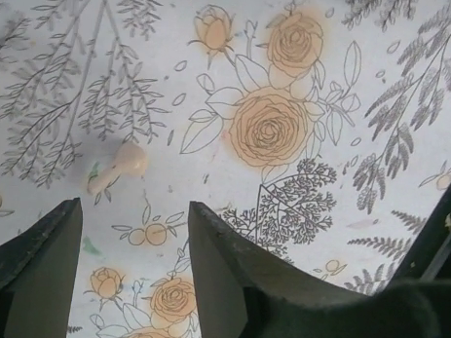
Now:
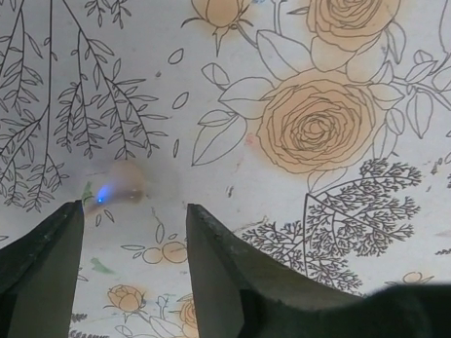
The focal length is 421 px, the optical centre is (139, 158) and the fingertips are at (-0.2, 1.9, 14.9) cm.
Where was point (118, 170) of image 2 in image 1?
[123, 153]
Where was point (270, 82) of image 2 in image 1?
[241, 92]
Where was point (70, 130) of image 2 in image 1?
[92, 114]
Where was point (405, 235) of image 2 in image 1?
[327, 225]
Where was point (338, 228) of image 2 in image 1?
[281, 216]
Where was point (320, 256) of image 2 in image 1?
[268, 242]
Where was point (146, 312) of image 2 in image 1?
[121, 298]
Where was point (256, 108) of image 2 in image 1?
[230, 111]
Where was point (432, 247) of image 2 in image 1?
[345, 237]
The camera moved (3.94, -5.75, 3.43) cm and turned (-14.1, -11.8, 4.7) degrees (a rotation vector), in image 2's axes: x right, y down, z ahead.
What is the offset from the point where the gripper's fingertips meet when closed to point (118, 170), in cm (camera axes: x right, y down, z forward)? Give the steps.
Same point in image 1: (123, 153)
Lens distortion: small
Without the rotation = (123, 153) rotated by (14.1, 11.8, -4.7) degrees = (207, 44)
Disparity in y = 44 - 170 = -126 px
Pixels from centre = 44 - 158 = -114 px
Depth = (focal length * move down - pixels from centre * move ahead) / disparity = (421 * (-5.75) - (-114) * 3.43) / (-126) = (-2420.75 - (-391.02)) / (-126) = -2029.73 / (-126) = 16.1 cm
Right of the camera = (x - centre x) * depth / focal length = (118 - 139) * 16.1 / 421 = -0.8 cm
Down from the camera = (y - centre y) * depth / focal length = (170 - 158) * 16.1 / 421 = 0.5 cm
From the fingertips = (right, down, depth) - fingertips = (-0.8, 0.5, 16.1) - (-0.2, 1.9, 14.9) = (-0.6, -1.4, 1.2) cm
Between the fingers? no
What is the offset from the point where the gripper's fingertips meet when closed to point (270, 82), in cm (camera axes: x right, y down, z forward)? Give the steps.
Same point in image 1: (241, 92)
Lens distortion: small
Without the rotation = (241, 92) rotated by (14.1, 11.8, -4.7) degrees = (340, -45)
Disparity in y = -45 - 82 = -127 px
Pixels from centre = -45 - 158 = -203 px
Depth = (focal length * move down - pixels from centre * move ahead) / disparity = (421 * (-5.75) - (-203) * 3.43) / (-127) = (-2420.75 - (-696.29)) / (-127) = -1724.46 / (-127) = 13.6 cm
Right of the camera = (x - centre x) * depth / focal length = (270 - 139) * 13.6 / 421 = 4.2 cm
Down from the camera = (y - centre y) * depth / focal length = (82 - 158) * 13.6 / 421 = -2.5 cm
From the fingertips = (right, down, depth) - fingertips = (4.2, -2.5, 13.6) - (-0.2, 1.9, 14.9) = (4.4, -4.4, -1.3) cm
Between the fingers? no
